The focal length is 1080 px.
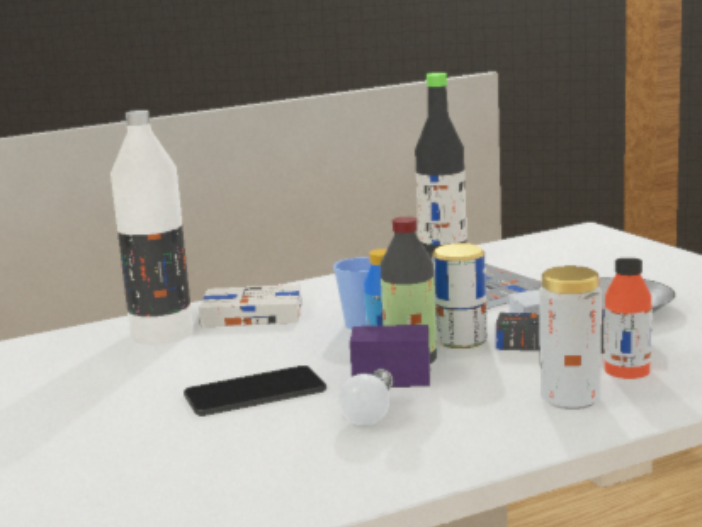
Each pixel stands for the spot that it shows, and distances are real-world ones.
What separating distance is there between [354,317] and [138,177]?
34.3cm

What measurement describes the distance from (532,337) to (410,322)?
0.160 metres

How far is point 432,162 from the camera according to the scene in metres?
1.666

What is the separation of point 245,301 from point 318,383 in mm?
281

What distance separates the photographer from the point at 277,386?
50.01 inches

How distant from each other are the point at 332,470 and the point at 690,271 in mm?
782

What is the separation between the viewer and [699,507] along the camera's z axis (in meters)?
2.798

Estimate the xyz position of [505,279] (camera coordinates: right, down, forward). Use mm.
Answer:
(227, 24, 1603)

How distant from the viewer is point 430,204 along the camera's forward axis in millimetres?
1687

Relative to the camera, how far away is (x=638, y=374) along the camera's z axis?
49.58 inches

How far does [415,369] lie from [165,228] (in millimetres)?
394

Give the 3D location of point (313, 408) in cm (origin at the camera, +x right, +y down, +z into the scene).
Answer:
(-4.3, 16.5, 122.5)

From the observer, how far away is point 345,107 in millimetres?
1991

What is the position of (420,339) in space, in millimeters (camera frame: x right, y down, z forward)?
(80, 87, 1253)

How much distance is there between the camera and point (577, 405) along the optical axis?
1180 millimetres

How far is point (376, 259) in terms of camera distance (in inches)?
53.53

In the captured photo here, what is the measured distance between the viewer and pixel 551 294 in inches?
45.62
